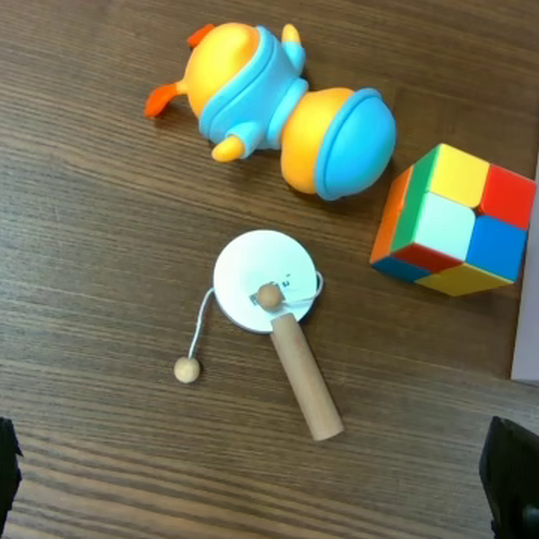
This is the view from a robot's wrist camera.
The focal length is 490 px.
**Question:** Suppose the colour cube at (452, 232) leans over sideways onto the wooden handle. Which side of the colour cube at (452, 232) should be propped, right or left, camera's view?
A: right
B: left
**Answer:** B

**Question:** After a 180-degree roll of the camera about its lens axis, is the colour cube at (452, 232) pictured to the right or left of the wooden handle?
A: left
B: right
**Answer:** A

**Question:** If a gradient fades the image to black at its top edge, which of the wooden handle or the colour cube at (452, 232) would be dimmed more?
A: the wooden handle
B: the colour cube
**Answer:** B

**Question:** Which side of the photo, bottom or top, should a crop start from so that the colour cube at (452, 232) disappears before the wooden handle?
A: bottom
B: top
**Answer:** B

